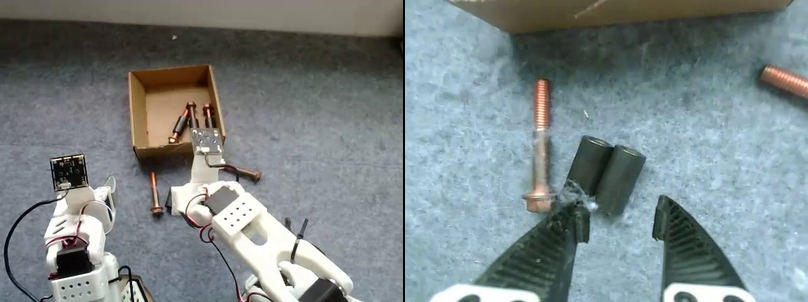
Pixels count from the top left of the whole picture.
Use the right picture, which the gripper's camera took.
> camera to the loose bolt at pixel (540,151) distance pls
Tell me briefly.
The distance between the lens and the loose bolt at pixel (540,151) is 15.8 centimetres.
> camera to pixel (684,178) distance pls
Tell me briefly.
The distance between the lens and pixel (684,178) is 14.9 centimetres.
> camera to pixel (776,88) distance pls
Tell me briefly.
The distance between the lens and pixel (776,88) is 13.8 centimetres.
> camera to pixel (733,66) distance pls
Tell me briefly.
The distance between the lens and pixel (733,66) is 14.2 centimetres.
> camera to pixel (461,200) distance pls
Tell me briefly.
The distance between the lens and pixel (461,200) is 18.2 centimetres.
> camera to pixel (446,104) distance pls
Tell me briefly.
The distance between the lens and pixel (446,104) is 18.2 centimetres.
